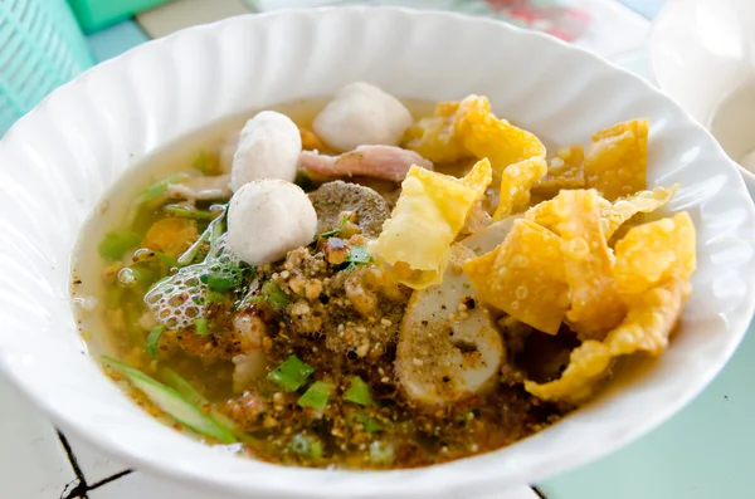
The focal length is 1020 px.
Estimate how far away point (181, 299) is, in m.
0.269
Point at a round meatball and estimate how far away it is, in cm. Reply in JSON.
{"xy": [363, 118], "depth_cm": 30.8}
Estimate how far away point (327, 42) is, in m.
0.328
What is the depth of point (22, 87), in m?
0.330
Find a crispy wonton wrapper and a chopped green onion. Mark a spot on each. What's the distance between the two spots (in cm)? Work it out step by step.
Crispy wonton wrapper: pixel (646, 301), depth ≈ 22.4 cm
Chopped green onion: pixel (173, 402), depth ≈ 24.3 cm
Difference in the image plane ≈ 11.0 cm
Depth difference = 24.3 − 22.4 = 1.9 cm
Distance = √(difference in the image plane² + depth difference²) = √(11.0² + 1.9²) = 11.2 cm
